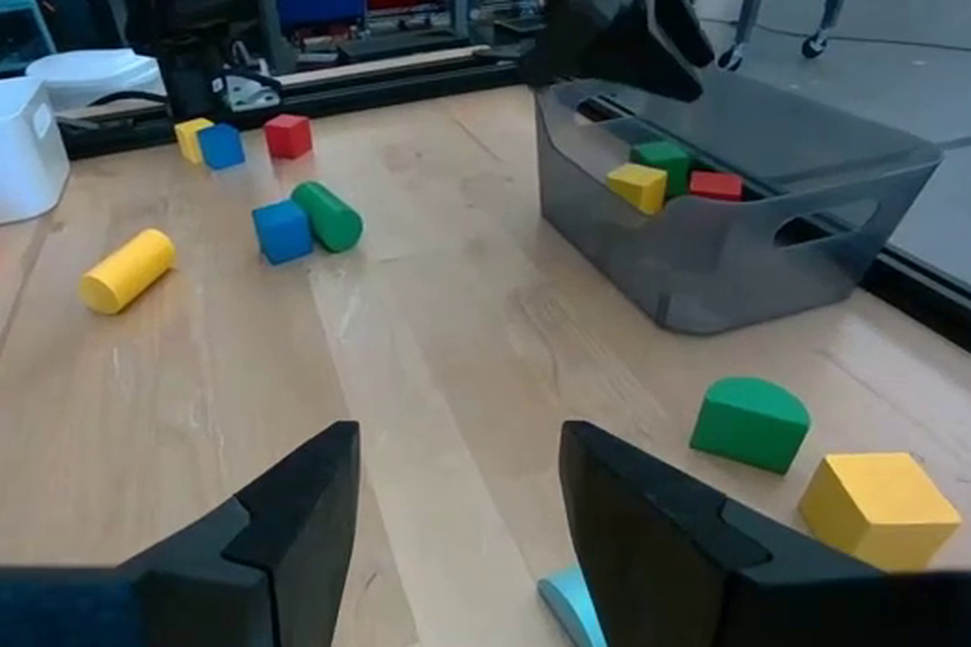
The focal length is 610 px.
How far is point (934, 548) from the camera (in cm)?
20.4
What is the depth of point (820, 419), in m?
0.272
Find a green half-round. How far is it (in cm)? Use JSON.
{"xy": [751, 421], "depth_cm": 24.4}
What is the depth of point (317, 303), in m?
0.376
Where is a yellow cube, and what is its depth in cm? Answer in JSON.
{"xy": [876, 505], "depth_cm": 20.3}
